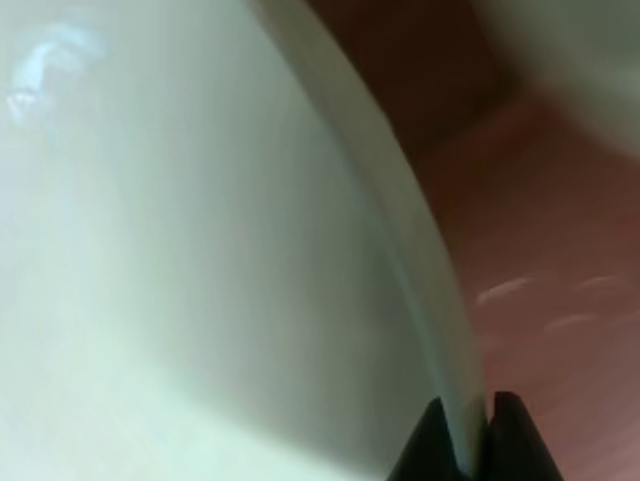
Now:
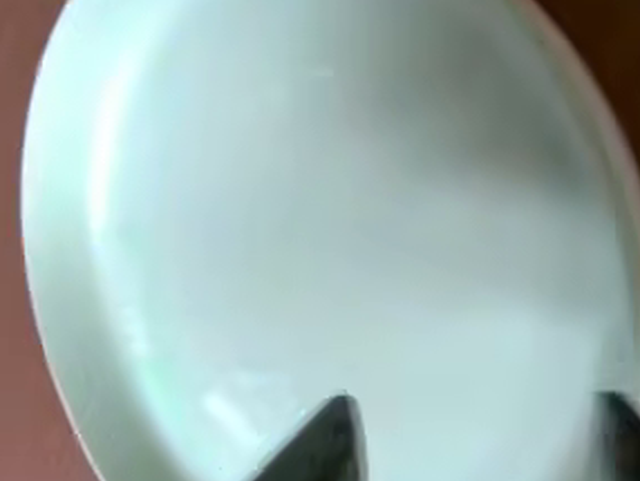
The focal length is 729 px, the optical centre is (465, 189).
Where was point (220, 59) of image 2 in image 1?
out of view
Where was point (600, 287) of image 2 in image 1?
out of view
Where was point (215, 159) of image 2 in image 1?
out of view
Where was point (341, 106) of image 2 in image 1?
out of view
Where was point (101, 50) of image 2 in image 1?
out of view
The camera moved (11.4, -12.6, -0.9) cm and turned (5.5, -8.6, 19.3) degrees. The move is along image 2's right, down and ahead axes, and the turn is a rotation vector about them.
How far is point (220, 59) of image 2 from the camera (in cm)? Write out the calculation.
In image 1: out of view, so can't triangulate
Estimated depth ~ 19.0 cm
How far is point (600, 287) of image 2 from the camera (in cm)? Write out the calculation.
In image 1: out of view, so can't triangulate
Estimated depth ~ 15.1 cm
